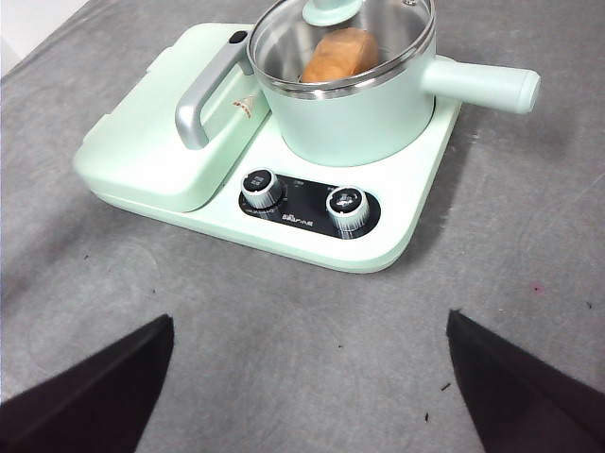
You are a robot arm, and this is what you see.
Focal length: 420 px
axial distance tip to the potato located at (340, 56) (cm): 27
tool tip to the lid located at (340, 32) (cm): 31
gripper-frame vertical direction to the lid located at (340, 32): up
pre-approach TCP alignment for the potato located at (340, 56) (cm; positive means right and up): +2, +7
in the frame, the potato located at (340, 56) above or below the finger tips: above
